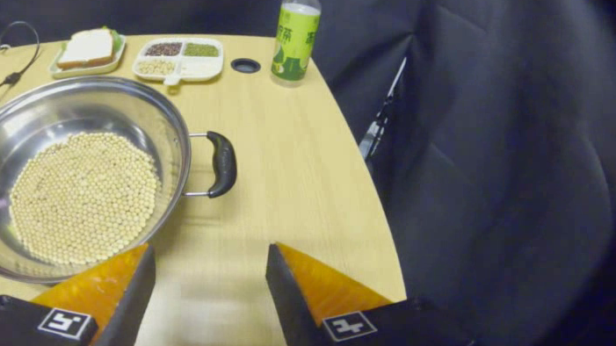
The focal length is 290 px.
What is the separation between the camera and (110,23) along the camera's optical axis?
1.635 feet

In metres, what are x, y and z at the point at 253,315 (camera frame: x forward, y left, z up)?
(0.221, 0.036, -0.144)

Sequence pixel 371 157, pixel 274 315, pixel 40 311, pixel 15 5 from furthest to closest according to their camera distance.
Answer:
pixel 371 157 > pixel 15 5 > pixel 274 315 > pixel 40 311

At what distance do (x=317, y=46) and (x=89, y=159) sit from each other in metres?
0.69

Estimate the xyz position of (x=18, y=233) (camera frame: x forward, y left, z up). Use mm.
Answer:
(175, 290, -90)

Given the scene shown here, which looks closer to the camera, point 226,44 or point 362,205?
point 362,205

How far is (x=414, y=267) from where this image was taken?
2.750 feet

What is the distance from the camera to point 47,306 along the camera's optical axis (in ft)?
0.17

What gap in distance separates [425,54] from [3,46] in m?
1.17

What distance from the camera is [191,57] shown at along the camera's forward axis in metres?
0.43

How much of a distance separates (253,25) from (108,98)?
52.4 cm

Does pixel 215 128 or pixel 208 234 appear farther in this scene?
pixel 215 128

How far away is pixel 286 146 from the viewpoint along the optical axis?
1.190 ft

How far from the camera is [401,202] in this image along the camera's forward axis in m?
0.91

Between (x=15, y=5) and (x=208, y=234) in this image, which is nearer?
(x=208, y=234)

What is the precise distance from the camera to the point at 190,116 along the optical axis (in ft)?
1.18

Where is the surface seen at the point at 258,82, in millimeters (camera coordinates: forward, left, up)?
(447, 77, 172)

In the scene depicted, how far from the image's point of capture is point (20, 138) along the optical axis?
214mm

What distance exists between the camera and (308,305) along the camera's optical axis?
0.321 feet

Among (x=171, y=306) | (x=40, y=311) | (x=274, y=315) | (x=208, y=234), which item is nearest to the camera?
(x=40, y=311)

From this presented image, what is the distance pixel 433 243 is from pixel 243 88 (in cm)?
71.1

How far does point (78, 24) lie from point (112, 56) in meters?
0.32

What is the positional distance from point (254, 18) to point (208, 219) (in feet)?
2.06
